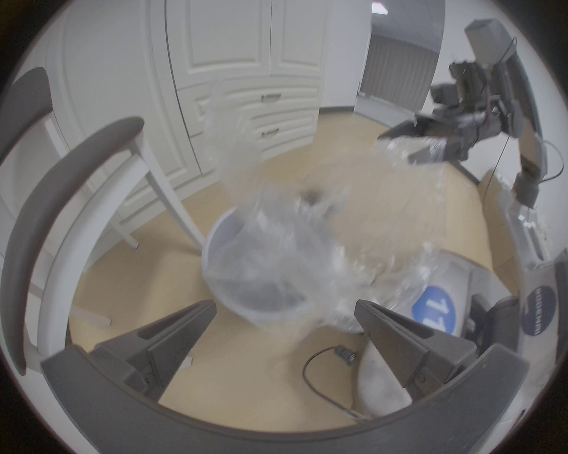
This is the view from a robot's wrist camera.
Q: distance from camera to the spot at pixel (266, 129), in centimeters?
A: 69.3
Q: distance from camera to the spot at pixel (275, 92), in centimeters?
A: 56.5
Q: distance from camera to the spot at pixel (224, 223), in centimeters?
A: 28.3
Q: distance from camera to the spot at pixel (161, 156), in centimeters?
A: 44.3
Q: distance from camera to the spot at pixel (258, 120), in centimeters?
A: 62.6
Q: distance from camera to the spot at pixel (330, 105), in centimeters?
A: 158.8
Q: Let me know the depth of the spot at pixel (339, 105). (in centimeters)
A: 169.0
